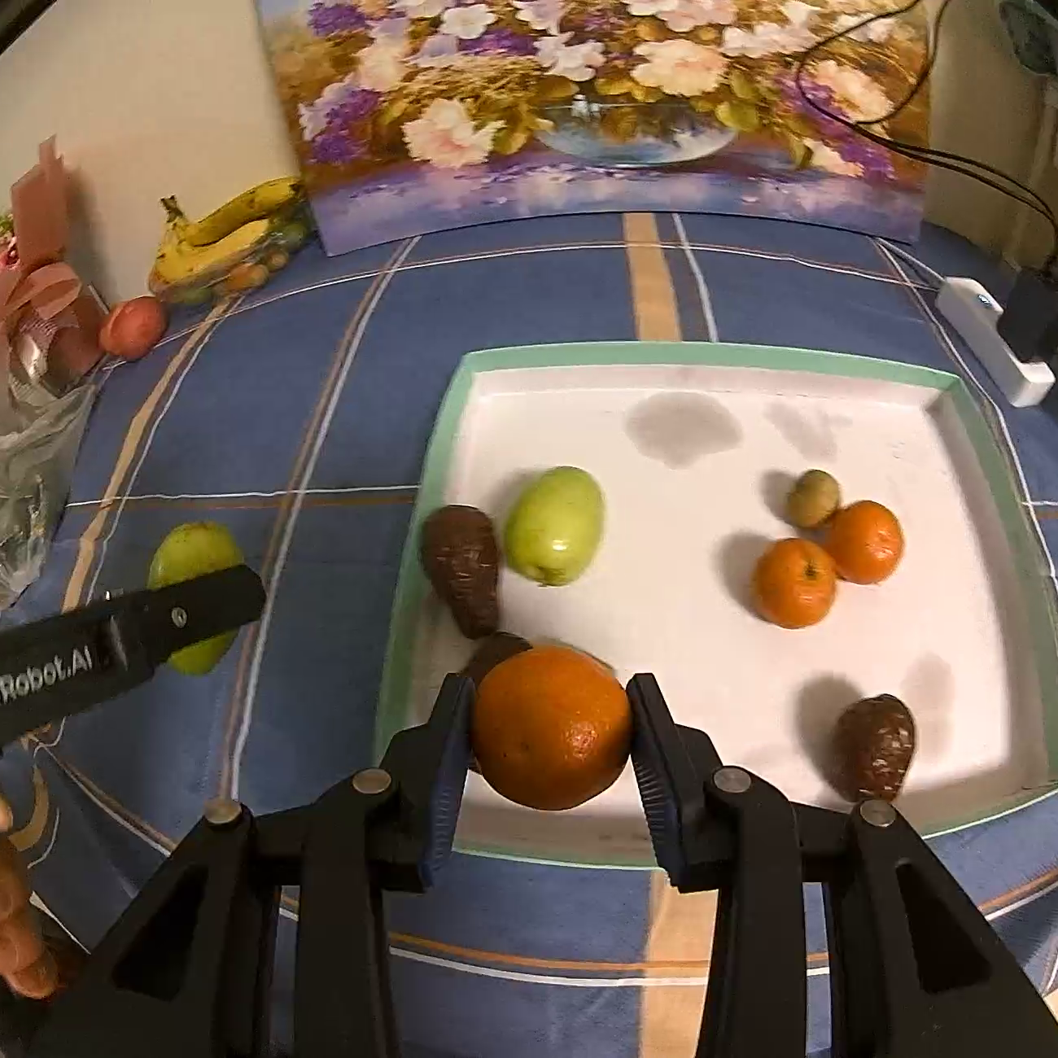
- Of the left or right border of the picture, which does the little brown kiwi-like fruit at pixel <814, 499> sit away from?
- left
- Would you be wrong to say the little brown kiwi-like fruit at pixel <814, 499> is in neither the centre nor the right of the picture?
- yes
